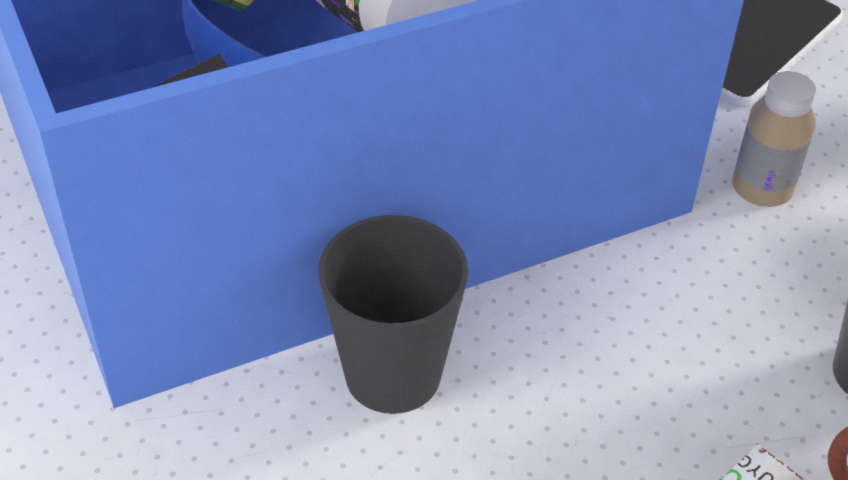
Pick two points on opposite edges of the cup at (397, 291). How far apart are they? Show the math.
Real span ≈ 11.4 cm
Edges: (378, 216), (427, 401)
Span in the image = √((427 - 378)² + (401 - 216)²) = 191 px
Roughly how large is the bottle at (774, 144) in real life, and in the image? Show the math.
Real span ≈ 9.5 cm
Edges: (757, 204), (796, 72)
Span in the image = √((796 - 757)² + (204 - 72)²) = 138 px
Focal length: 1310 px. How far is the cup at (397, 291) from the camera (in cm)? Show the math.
Distance = focal length × real span / span in the image = 1310 × 11.4 / 191 = 78.2 cm
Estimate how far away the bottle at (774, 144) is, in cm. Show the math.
Distance = focal length × real span / span in the image = 1310 × 9.5 / 138 = 90.2 cm
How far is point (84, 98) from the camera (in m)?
0.948
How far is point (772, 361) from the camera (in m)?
0.801
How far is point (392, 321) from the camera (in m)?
0.795
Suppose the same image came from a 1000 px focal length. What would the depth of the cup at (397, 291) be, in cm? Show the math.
Distance = focal length × real span / span in the image = 1000 × 11.4 / 191 = 59.7 cm
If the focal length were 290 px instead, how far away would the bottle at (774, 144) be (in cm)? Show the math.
Distance = focal length × real span / span in the image = 290 × 9.5 / 138 = 20.0 cm
